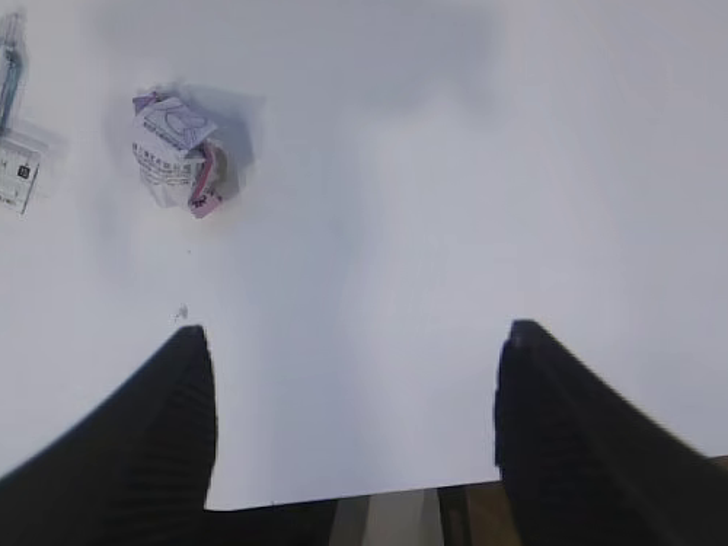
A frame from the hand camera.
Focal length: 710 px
lateral correction for the pen at pixel (2, 64) ... left
end effector to the pen at pixel (2, 64) axial (centimetres) ... 22
